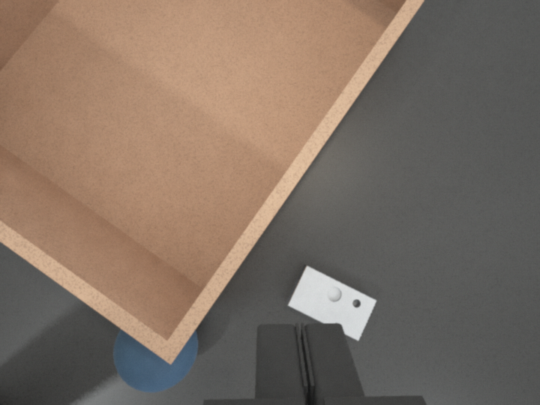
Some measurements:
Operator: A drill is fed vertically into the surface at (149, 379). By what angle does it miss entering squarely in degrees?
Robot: 26°.
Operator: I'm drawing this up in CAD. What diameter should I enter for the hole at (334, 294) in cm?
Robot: 1.4 cm.
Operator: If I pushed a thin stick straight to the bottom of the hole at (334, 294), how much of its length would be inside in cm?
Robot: 0.3 cm.
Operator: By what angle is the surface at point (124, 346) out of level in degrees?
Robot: 37°.
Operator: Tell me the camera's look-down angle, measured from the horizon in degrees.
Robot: 84°.
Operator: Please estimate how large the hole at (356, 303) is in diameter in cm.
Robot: 0.8 cm.
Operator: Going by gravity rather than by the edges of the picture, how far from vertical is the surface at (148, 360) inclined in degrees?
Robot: 83°.
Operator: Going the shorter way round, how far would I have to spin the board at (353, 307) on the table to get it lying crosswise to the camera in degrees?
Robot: 26°.
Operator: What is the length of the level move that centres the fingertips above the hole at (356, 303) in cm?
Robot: 8.1 cm.
